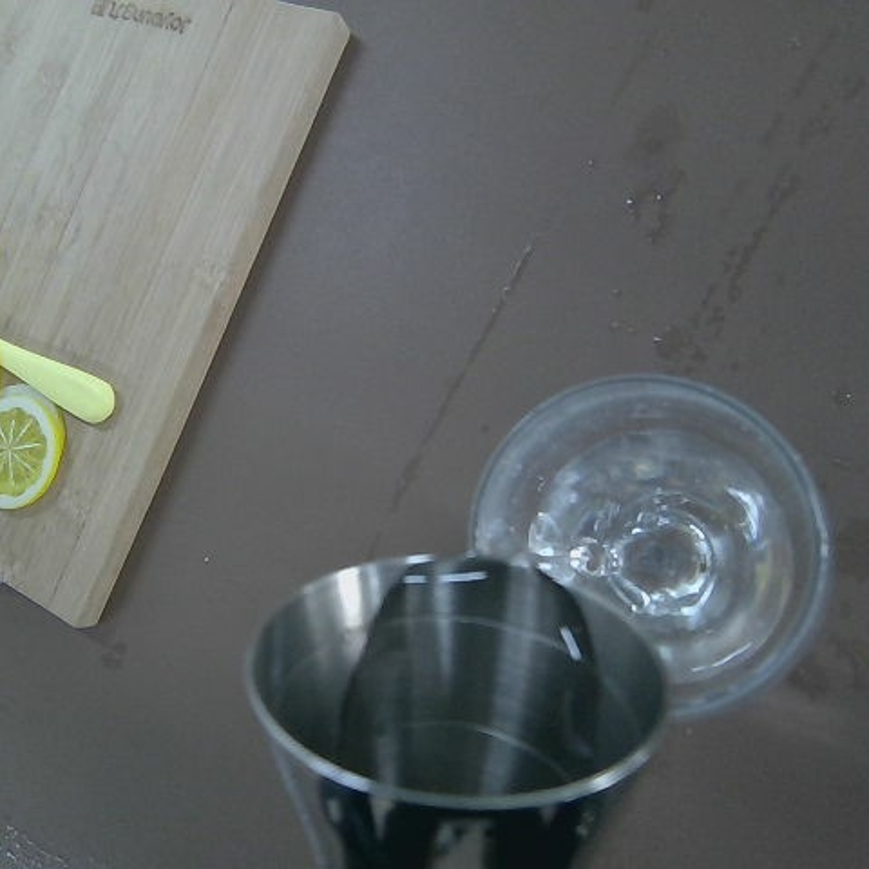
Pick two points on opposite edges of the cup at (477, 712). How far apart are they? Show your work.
Physical size: about 8.1 cm
Edges: (256, 712), (665, 712)
Apparent size = 665 - 256 = 409 px
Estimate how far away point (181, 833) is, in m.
0.393
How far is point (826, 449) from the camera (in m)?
0.319
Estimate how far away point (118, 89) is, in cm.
45.4
